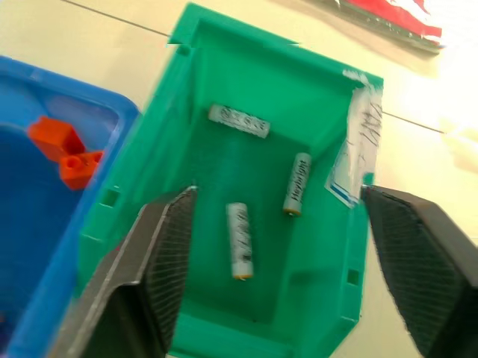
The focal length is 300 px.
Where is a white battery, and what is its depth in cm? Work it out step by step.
Position in the image: (241, 121)
Endpoints: (210, 110), (269, 130)
Apparent size = sqrt((269 - 210)**2 + (130 - 110)**2) = 62 px
Physical size ~ 5.1 cm
Distance = focal length * physical size / apparent size = 300 * 5.1 / 62 = 24.7 cm
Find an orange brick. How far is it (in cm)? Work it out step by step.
Position in the image: (55, 137)
Endpoints: (39, 119), (71, 154)
Apparent size = sqrt((71 - 39)**2 + (154 - 119)**2) = 47 px
Physical size ~ 2.8 cm
Distance = focal length * physical size / apparent size = 300 * 2.8 / 47 = 17.9 cm
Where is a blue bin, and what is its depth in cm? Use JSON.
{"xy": [77, 101], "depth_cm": 17.4}
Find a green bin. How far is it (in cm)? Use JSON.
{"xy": [225, 51], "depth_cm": 19.3}
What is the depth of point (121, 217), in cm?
13.0
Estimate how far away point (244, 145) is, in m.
0.244
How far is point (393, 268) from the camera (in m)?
0.080
